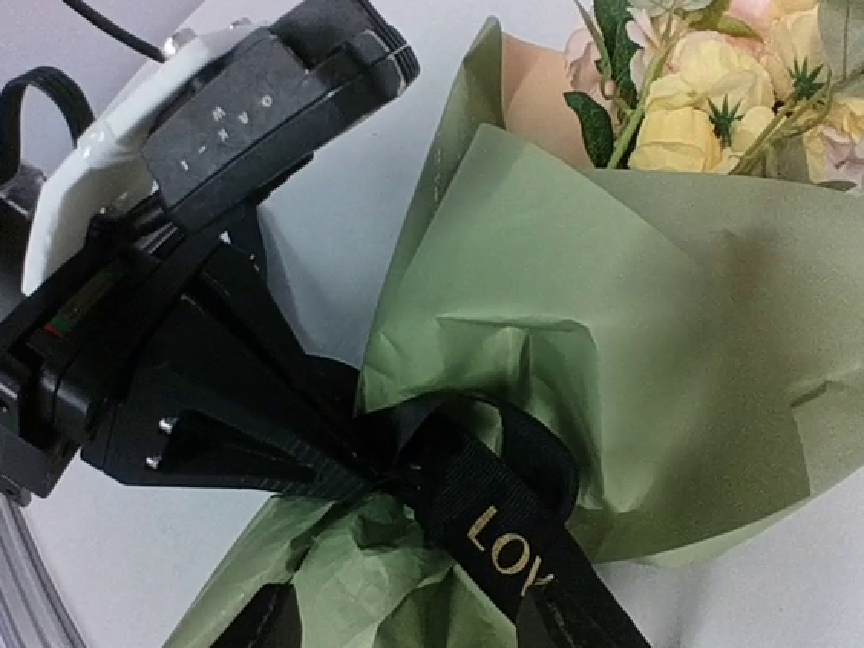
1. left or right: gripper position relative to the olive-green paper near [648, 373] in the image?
Left.
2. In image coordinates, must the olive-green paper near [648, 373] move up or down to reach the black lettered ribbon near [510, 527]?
Down.
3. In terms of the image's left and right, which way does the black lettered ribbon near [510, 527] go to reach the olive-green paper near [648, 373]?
Right.
